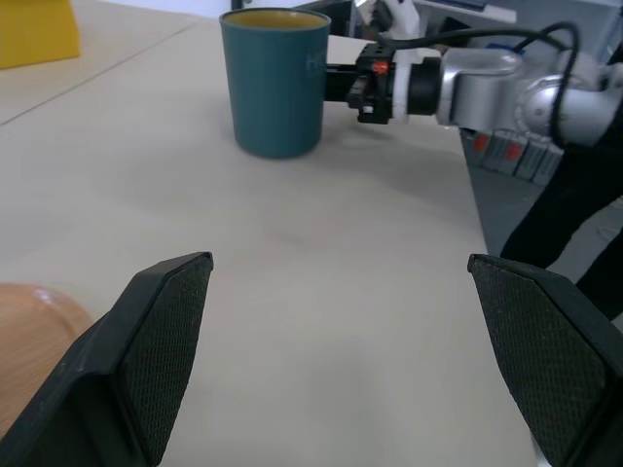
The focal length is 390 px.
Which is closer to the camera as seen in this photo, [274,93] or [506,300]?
[506,300]

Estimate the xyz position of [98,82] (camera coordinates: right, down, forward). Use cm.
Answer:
(-22.9, -16.5, 41.1)

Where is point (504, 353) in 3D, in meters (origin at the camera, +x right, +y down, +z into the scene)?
(0.044, 0.027, 0.087)

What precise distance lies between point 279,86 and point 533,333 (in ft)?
0.829

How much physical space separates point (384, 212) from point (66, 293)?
0.199 meters

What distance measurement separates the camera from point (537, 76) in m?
0.275

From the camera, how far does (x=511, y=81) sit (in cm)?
28.0

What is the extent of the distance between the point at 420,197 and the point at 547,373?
232mm

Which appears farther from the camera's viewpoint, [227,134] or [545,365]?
[227,134]

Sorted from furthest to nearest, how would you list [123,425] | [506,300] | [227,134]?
[227,134] > [506,300] > [123,425]

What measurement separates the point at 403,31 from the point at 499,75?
0.258 feet

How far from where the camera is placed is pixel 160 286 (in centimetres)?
7.4

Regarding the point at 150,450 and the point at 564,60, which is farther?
the point at 564,60

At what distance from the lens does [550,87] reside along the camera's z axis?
26.9 cm

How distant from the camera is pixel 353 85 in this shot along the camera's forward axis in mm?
313

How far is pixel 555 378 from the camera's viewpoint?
0.229ft

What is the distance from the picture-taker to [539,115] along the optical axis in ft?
0.908

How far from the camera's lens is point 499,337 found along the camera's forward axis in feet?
0.291

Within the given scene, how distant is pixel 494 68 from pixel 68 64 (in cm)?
45.4

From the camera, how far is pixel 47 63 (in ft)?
1.446

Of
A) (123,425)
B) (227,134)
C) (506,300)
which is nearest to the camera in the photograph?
(123,425)

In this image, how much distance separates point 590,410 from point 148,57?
543mm

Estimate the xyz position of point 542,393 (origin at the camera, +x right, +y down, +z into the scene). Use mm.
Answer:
(44, 30, 73)
